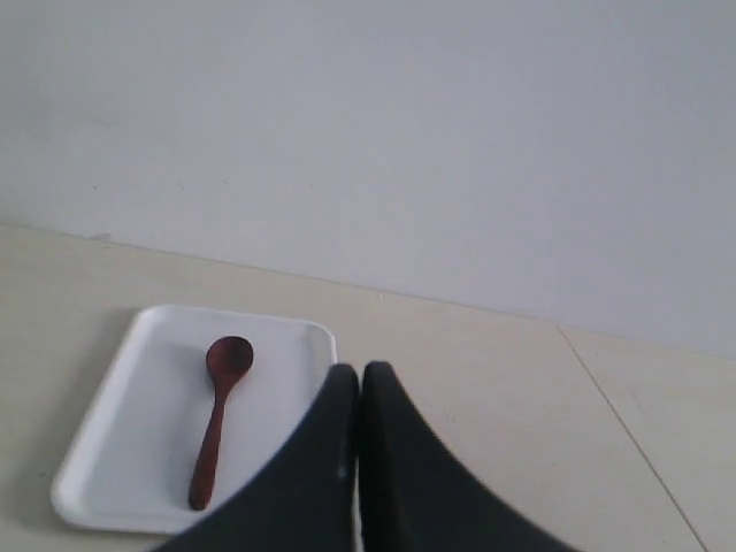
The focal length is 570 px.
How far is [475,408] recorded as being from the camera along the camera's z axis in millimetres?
575

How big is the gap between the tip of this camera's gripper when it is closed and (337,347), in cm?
50.4

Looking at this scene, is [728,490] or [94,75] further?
[94,75]

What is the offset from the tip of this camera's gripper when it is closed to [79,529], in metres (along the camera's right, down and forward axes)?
(-0.180, 0.142, 0.240)

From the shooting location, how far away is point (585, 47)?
618mm

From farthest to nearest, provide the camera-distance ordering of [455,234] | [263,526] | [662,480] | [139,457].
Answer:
[455,234] > [662,480] > [139,457] > [263,526]

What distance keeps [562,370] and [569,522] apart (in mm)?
250

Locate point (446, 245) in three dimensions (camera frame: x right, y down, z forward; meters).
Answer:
(0.105, -0.010, 0.730)

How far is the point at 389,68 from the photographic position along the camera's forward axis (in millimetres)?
625

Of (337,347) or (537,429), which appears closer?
(537,429)

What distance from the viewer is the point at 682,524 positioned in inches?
19.36

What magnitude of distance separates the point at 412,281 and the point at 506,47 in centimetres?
30.8

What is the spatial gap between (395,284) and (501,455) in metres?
0.290

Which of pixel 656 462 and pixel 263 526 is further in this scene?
pixel 656 462

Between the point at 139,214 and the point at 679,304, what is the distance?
719mm

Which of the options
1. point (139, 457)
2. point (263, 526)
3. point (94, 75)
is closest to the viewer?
point (263, 526)

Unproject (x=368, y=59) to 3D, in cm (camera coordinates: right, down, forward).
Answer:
(0.3, -21.2, 62.1)

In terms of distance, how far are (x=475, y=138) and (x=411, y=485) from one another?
24.59 inches

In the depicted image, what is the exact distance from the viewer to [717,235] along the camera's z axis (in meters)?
0.730

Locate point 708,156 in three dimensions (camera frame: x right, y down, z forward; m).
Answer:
(0.408, -0.115, 0.680)

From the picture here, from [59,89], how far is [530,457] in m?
0.621

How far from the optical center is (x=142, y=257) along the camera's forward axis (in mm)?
705

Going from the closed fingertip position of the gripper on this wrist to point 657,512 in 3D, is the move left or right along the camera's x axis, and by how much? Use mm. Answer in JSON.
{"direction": "right", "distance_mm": 255}

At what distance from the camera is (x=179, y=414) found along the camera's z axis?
471 mm

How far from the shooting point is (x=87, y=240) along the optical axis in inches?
27.89

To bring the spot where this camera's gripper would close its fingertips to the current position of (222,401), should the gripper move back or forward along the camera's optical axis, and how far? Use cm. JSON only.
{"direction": "forward", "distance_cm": 36.4}

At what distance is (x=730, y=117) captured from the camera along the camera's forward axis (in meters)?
0.659
